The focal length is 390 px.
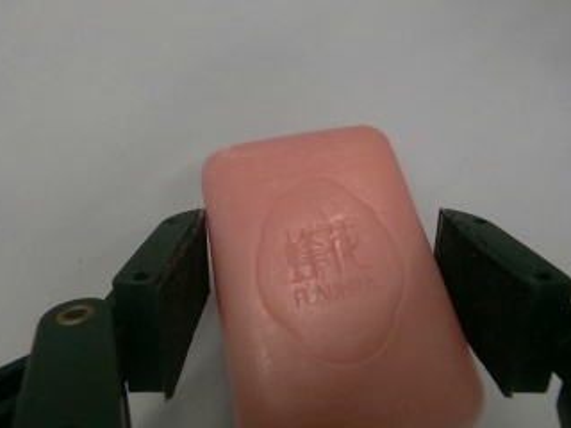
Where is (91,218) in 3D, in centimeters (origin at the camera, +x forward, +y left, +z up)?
(12.1, 6.1, -0.1)

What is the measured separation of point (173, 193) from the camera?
0.125 metres

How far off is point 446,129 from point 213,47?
0.309ft

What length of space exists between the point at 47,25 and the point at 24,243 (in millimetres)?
97

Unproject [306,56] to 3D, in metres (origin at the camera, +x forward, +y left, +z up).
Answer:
(0.151, -0.008, 0.062)

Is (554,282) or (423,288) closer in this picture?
(554,282)

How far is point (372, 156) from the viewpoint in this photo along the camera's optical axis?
9.9 cm

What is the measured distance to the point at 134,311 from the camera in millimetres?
66

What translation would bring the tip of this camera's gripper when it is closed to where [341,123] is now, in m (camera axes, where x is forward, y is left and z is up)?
(0.024, -0.012, 0.039)

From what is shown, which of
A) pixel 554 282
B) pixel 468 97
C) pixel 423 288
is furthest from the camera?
pixel 468 97

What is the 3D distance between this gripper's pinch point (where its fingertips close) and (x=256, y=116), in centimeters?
5.2

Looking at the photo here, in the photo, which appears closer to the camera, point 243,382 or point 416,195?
point 243,382

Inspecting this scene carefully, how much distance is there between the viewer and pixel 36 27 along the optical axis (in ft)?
0.512

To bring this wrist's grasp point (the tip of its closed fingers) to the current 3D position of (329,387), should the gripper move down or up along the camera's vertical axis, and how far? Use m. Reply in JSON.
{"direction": "down", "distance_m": 0.027}

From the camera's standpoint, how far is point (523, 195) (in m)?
0.127

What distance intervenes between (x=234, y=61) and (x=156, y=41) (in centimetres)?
3.4

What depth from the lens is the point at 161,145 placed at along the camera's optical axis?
0.133 metres

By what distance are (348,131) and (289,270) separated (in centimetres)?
4.3

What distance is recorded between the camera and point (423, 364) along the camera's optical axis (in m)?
0.079

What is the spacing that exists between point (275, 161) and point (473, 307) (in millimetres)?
55

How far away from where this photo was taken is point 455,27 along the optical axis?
0.158 metres

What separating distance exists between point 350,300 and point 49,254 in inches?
3.63

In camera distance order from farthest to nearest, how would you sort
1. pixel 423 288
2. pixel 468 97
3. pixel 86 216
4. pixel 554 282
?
pixel 468 97, pixel 86 216, pixel 423 288, pixel 554 282

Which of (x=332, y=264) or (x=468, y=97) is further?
(x=468, y=97)

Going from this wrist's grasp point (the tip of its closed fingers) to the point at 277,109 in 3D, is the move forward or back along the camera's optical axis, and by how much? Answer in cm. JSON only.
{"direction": "forward", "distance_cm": 2.6}

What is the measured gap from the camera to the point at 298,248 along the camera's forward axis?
0.288 feet

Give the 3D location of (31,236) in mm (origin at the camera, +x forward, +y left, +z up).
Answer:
(118, 79, -7)
